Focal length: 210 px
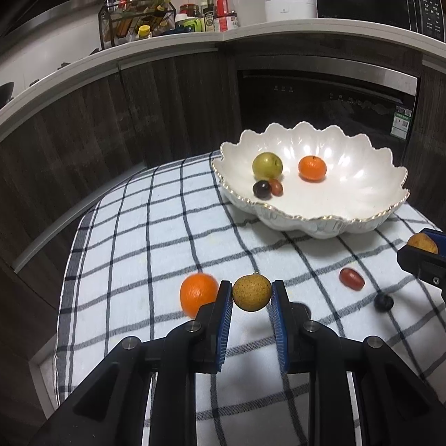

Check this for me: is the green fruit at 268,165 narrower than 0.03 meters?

no

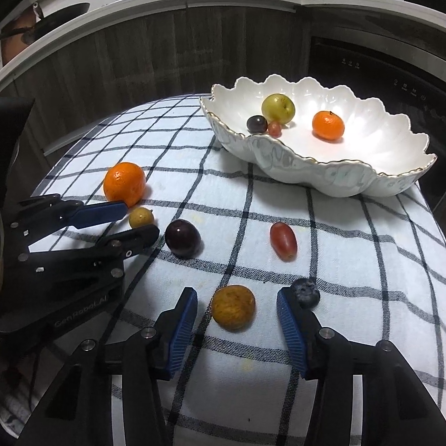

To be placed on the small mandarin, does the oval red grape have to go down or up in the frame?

up

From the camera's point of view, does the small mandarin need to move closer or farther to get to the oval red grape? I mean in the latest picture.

closer

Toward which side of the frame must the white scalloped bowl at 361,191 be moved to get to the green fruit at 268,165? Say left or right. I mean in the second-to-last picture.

left

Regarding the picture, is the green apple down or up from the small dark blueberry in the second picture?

up

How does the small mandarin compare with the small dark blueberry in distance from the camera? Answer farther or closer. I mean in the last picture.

farther

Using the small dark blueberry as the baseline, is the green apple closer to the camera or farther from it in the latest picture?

farther

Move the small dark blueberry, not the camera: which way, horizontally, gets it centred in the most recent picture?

left

